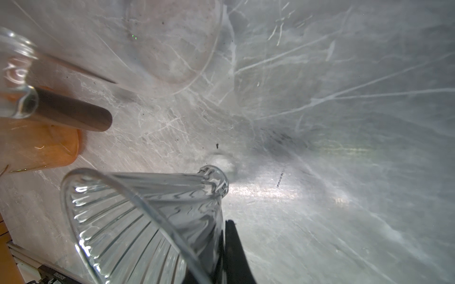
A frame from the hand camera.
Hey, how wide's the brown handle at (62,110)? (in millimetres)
19 mm
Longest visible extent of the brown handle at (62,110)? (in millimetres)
57 mm
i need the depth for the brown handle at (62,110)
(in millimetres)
107 mm
